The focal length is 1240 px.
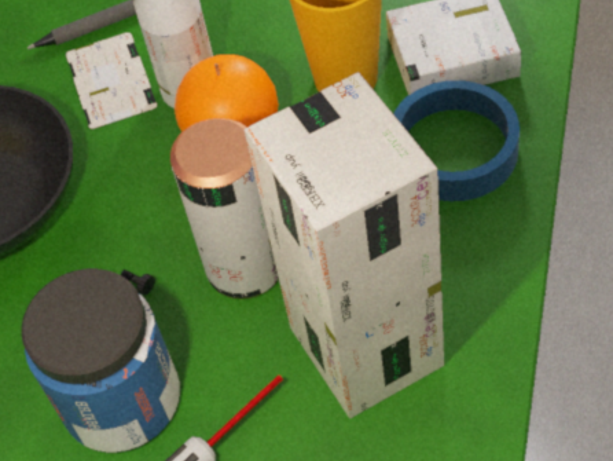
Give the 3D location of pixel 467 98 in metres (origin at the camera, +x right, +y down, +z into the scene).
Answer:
(0.118, -0.096, 0.899)

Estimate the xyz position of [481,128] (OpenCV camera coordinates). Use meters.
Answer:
(0.128, -0.074, 0.899)

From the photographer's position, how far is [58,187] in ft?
2.907

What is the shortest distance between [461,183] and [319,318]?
0.618 ft

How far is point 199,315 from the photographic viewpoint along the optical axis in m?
0.834

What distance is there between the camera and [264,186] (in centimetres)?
67.4

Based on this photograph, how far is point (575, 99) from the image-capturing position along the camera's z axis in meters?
2.059

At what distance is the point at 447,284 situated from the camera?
827 mm

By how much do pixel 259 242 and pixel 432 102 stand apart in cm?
19.4

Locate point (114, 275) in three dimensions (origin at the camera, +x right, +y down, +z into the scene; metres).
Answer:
(-0.114, 0.027, 0.734)

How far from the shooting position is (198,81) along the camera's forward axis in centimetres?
86.6

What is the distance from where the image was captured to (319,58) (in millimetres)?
888

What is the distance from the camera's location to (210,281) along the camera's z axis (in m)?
0.835

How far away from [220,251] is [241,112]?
4.72 inches

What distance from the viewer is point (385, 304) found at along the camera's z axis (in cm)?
69.6

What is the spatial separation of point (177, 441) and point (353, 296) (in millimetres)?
182
